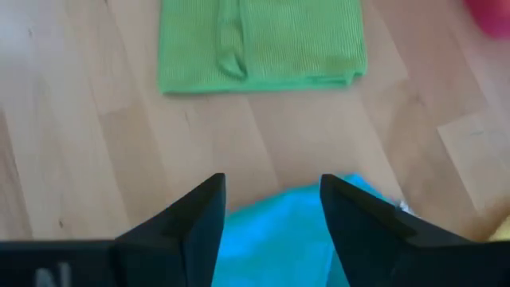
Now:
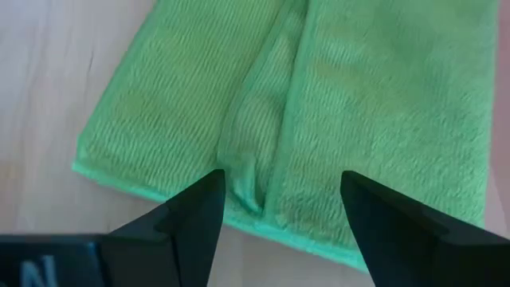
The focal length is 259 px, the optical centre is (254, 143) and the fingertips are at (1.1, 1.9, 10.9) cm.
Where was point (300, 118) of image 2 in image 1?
[250, 24]
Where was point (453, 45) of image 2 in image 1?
out of view
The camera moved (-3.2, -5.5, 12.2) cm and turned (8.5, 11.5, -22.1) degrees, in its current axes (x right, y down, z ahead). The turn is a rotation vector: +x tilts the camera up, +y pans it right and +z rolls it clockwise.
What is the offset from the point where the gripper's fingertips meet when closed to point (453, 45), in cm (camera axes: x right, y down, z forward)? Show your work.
In image 1: out of view, so can't triangulate
Depth by eye ≈ 14.8 cm
Right of the camera ≈ 11.6 cm
Down from the camera ≈ -5.7 cm
From the fingertips = (right, down, depth) − fingertips = (11.6, -5.7, 14.8) − (1.1, 1.9, 10.9) = (10.5, -7.6, 3.9) cm
Between the fingers? no
